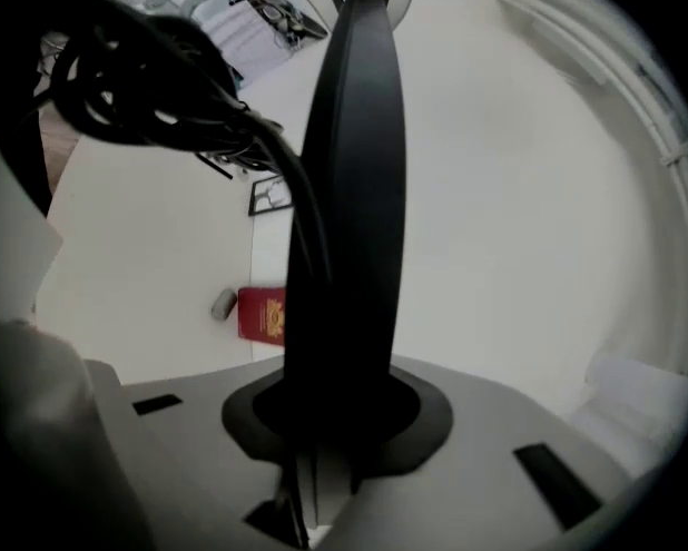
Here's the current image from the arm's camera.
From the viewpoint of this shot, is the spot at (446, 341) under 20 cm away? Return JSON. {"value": false}
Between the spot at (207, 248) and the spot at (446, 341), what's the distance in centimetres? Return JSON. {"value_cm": 70}
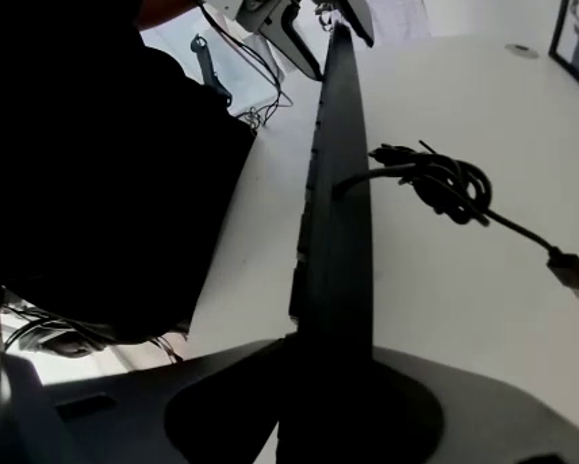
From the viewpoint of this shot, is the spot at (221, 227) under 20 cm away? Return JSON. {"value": false}
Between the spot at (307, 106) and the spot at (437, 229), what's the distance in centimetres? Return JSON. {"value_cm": 30}
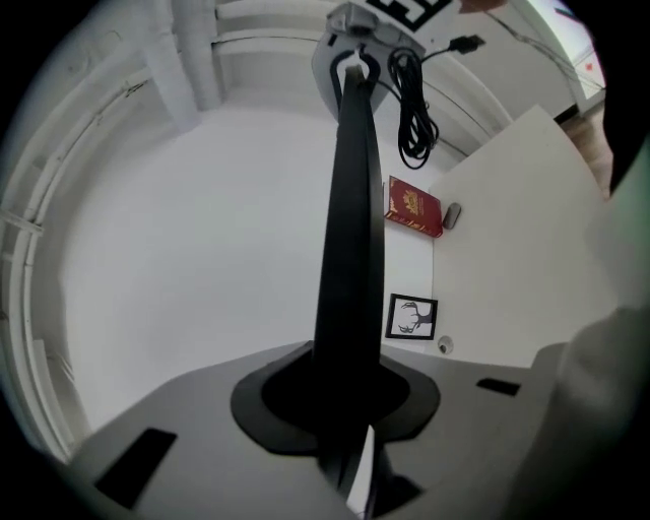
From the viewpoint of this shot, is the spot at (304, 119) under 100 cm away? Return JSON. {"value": true}
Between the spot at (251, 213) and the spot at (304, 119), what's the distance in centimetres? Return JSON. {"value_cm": 59}
